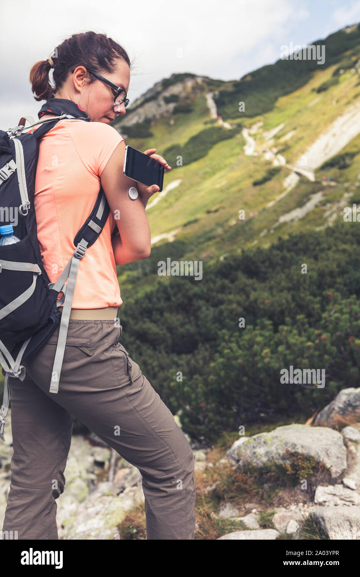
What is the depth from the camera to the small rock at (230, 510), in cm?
382.8
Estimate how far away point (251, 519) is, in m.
3.46
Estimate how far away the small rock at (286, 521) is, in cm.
332.4
